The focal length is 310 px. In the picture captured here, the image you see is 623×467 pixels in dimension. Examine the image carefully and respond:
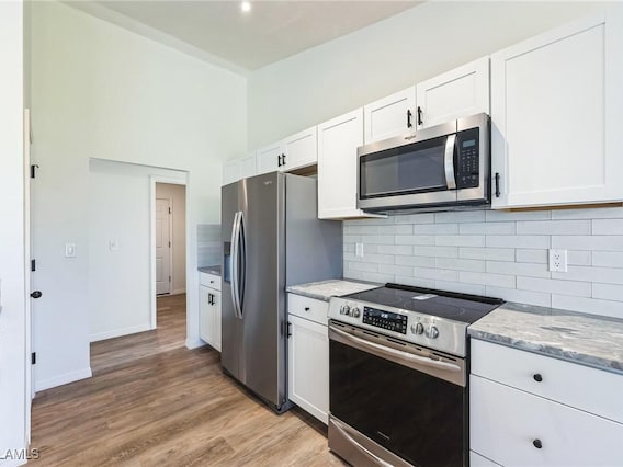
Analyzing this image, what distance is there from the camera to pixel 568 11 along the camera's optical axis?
168cm

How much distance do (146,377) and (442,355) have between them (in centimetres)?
269

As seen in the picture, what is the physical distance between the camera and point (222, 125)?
3.89 m

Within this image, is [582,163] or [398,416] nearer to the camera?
[582,163]

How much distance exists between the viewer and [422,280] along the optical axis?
2.20 meters

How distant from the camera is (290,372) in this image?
229cm

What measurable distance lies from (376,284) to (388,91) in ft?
5.20

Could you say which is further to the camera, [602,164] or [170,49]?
[170,49]

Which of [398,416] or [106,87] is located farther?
[106,87]

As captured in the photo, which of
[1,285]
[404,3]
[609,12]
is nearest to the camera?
[609,12]

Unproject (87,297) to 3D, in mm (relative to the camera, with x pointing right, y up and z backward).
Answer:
(-2073, -593, -2886)

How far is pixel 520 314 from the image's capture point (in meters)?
1.55

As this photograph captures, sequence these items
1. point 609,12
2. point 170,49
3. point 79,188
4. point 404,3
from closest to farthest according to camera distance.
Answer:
1. point 609,12
2. point 404,3
3. point 79,188
4. point 170,49

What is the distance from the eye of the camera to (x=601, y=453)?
3.42 ft

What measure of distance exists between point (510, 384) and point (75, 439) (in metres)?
2.57

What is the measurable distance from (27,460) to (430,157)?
2.89 metres

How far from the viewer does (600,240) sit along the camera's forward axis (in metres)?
1.48

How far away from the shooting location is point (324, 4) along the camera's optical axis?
2.54 metres

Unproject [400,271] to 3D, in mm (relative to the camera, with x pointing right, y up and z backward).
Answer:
(682, -287, -2346)

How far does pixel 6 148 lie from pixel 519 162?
8.96 feet

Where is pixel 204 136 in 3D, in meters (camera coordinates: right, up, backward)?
(-1.28, 1.17, -3.73)

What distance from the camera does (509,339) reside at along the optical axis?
1227mm

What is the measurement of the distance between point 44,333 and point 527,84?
12.6 ft
